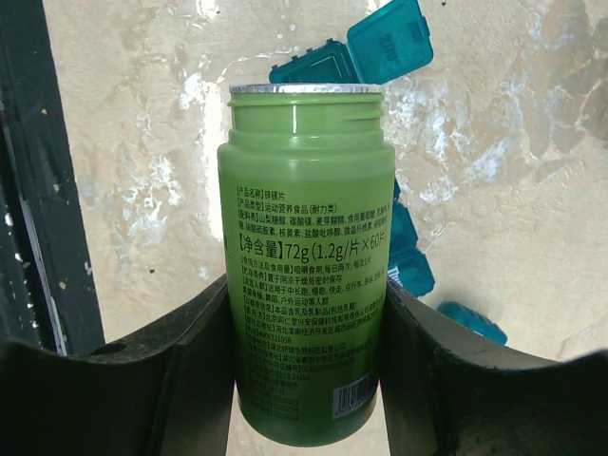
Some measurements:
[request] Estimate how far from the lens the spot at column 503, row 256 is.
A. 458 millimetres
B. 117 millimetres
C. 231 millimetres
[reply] C. 231 millimetres
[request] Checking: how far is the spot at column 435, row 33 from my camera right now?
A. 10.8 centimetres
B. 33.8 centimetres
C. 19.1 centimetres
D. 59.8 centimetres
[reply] C. 19.1 centimetres
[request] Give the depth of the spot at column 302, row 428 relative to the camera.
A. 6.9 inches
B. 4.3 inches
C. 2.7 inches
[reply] B. 4.3 inches
